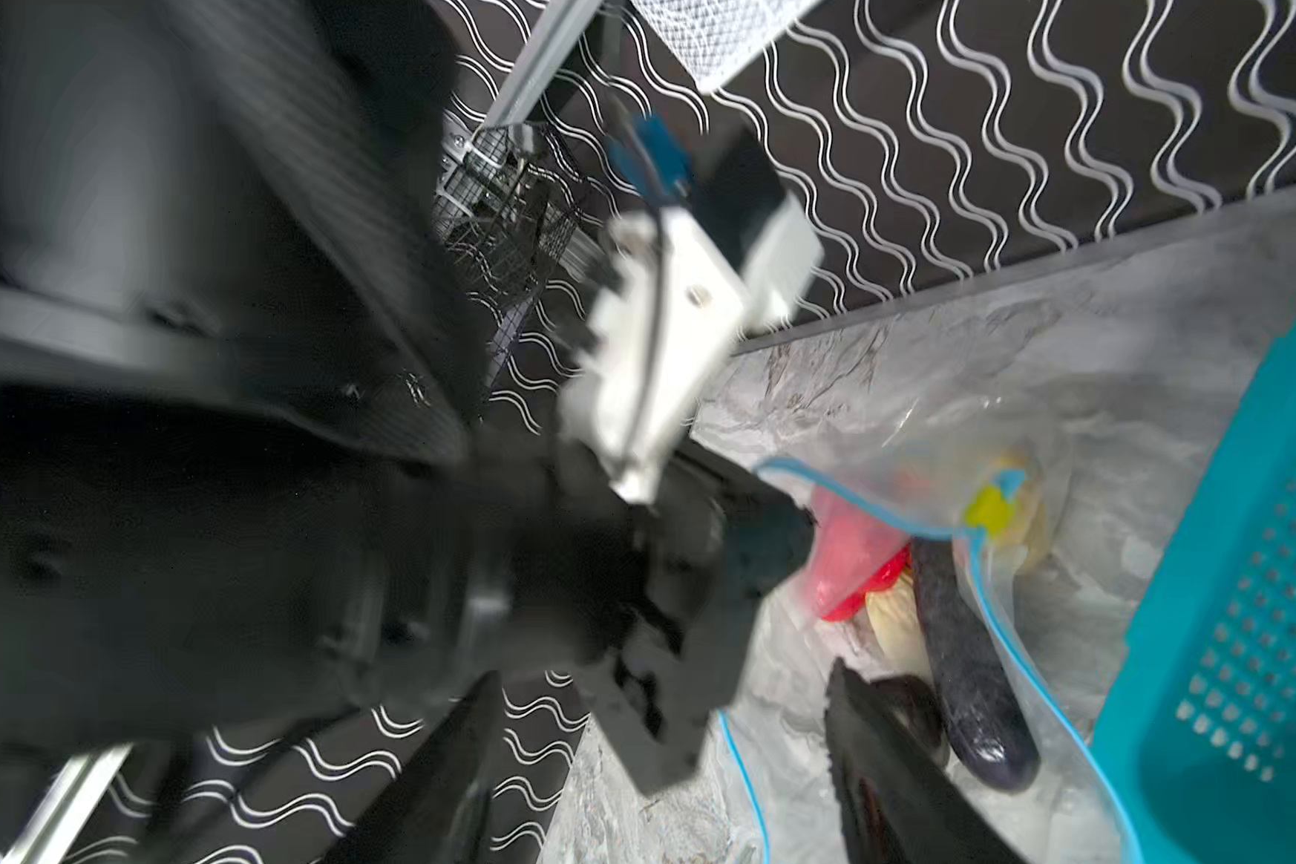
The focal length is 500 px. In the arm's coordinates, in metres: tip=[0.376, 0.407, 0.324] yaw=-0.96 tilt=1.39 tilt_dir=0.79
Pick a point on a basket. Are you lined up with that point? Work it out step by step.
Basket: pixel (1248, 744)
Going straight down, the gripper lands: below the picture
Error right in the picture ≈ 0.075 m
Error up in the picture ≈ 0.029 m
Picture right, in the arm's axes = (cos(yaw), sin(yaw)) = (cos(-0.96), sin(-0.96)) = (0.574, -0.819)
Picture up, in the arm's axes = (-sin(yaw), cos(yaw)) = (0.819, 0.574)
Move = error right × picture right + error up × picture up = 0.075 × (0.574, -0.819) + 0.029 × (0.819, 0.574) = (0.067, -0.045) m
Target = tip + move = (0.376, 0.407) + (0.067, -0.045) = (0.443, 0.362) m
Length of the move = √(0.067² + (-0.045)²) = 0.081 m
Lined up (within 0.02 m)? 0.081 ≥ 0.02, so no
